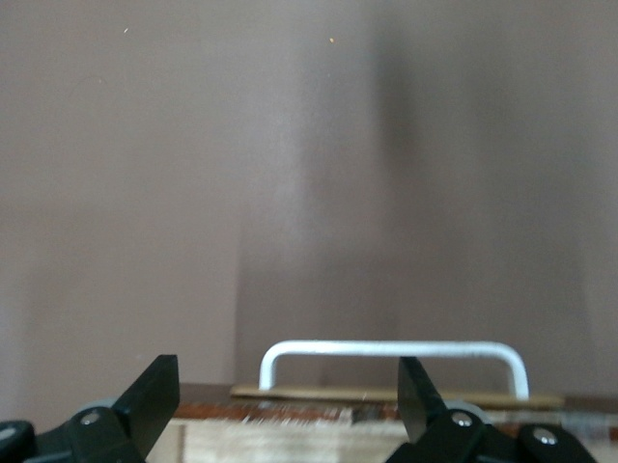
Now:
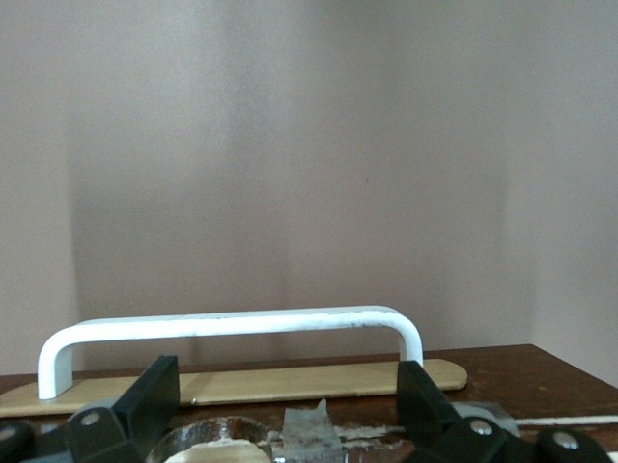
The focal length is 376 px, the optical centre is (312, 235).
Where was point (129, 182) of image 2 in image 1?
[275, 281]
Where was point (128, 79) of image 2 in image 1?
[279, 210]
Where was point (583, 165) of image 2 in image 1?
out of view
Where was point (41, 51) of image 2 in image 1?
[225, 195]
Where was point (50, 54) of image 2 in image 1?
[230, 196]
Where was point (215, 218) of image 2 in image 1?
[336, 309]
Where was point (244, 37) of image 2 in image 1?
[359, 179]
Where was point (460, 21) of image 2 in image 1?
[519, 160]
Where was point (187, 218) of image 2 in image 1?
[315, 308]
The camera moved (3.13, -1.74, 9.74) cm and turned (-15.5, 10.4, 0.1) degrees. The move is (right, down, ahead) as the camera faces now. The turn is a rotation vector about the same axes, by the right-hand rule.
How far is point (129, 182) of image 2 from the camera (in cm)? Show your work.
Match in image 1: (275, 281)
Lens distortion: small
With the camera's turn undone = (275, 281) rotated by (15.5, -10.4, -0.1) degrees = (203, 178)
Disparity in x = 203 − 129 = 74 px
Pixels from centre = 203 − 312 = -109 px
Depth = (focal length × move right − pixels from centre × move ahead) / disparity = (376 × 3.13 − (-109) × 9.74) / 74 = (1176.88 − (-1061.66)) / 74 = 2238.54 / 74 = 30.3 cm
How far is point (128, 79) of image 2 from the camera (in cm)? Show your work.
Match in image 1: (279, 210)
Lens distortion: small
With the camera's turn undone = (279, 210) rotated by (15.5, -10.4, -0.1) degrees = (204, 100)
Disparity in x = 204 − 128 = 76 px
Pixels from centre = 204 − 312 = -108 px
Depth = (focal length × move right − pixels from centre × move ahead) / disparity = (376 × 3.13 − (-108) × 9.74) / 76 = (1176.88 − (-1051.92)) / 76 = 2228.8 / 76 = 29.3 cm
